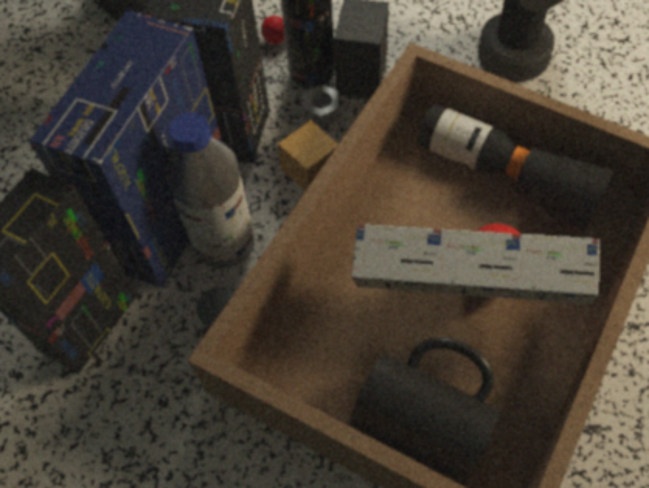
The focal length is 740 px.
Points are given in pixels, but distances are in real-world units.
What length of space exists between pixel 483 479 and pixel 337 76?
1.459 feet

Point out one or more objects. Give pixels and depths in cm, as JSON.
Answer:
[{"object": "nut", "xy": [320, 98], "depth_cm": 81.8}, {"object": "box", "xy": [219, 44], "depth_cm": 64.3}]

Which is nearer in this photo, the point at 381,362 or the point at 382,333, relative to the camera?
the point at 381,362

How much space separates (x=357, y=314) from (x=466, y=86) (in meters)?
0.263

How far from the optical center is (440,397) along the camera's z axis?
0.576m

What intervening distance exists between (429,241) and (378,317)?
10.7 centimetres

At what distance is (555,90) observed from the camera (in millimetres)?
823

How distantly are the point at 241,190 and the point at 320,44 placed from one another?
0.709ft

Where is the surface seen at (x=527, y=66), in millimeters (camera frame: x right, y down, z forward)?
(225, -197, 805)

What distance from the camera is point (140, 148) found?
594mm

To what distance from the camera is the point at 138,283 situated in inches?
28.29

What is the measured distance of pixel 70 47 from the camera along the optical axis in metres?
0.882

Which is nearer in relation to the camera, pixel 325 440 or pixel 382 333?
pixel 325 440

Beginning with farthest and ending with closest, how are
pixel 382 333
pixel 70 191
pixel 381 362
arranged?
pixel 382 333
pixel 381 362
pixel 70 191

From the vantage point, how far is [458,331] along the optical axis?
675mm

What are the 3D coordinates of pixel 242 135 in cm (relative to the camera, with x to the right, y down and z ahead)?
(-8.1, -10.8, 74.8)

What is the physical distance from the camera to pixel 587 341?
0.664 metres

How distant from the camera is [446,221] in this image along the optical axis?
2.417 ft
